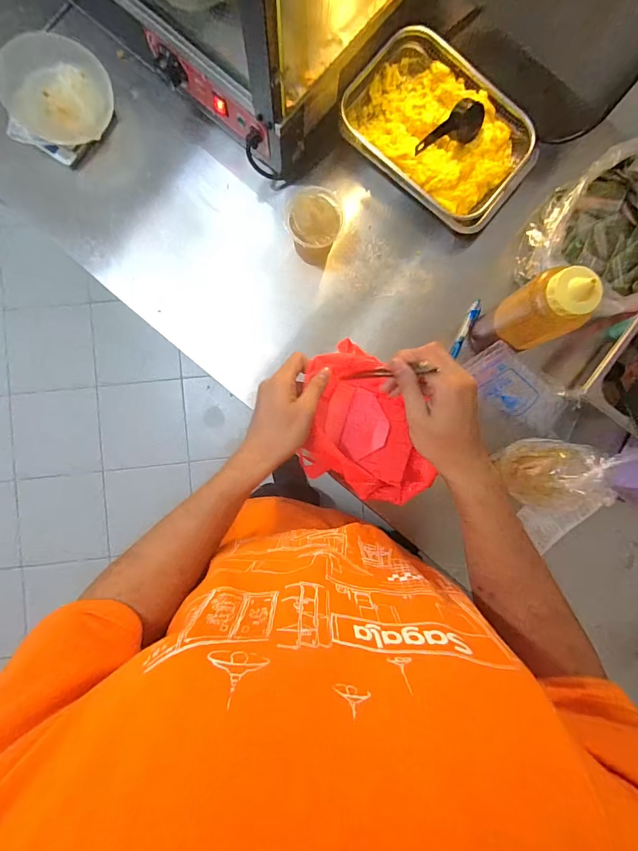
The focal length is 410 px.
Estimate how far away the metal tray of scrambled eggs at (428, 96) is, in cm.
64.3
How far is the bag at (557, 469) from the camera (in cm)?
52.7
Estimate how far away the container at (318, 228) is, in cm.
63.2
